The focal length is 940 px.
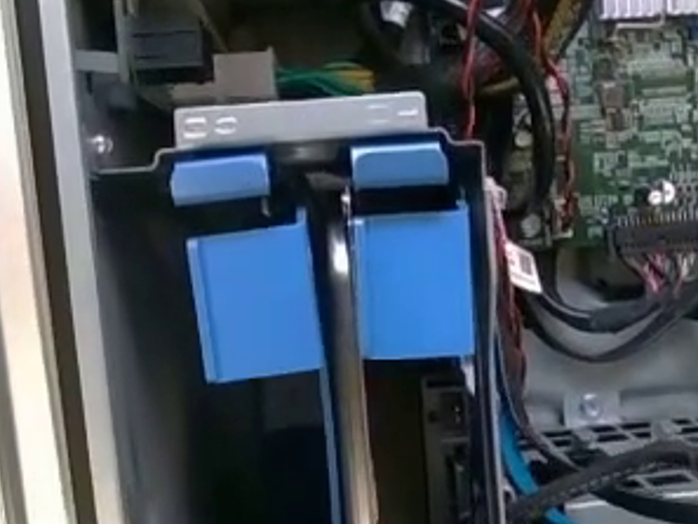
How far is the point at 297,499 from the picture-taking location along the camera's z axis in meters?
0.302

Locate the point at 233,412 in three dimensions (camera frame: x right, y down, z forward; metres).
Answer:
(-0.037, 0.049, 0.300)

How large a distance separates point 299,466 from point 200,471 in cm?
6.5

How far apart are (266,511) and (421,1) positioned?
0.552ft

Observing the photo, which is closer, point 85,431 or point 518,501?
point 85,431

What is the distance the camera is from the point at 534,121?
0.232 meters

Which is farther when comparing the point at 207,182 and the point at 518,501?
the point at 518,501

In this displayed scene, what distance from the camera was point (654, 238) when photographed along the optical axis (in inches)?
11.80

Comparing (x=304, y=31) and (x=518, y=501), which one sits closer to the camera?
(x=518, y=501)

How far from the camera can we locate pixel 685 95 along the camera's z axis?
11.94 inches

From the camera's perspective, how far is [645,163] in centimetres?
30.4

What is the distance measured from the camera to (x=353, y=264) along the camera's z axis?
16.9 cm

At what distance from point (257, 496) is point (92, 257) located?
17.0cm

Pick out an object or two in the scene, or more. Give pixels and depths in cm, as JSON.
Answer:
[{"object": "disk", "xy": [346, 466], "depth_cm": 17.6}]

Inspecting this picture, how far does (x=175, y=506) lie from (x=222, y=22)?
12.9 cm

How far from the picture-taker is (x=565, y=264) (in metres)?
0.310

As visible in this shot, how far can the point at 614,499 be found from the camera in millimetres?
217

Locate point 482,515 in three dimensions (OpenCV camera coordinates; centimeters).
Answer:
(2.6, 4.9, 17.4)
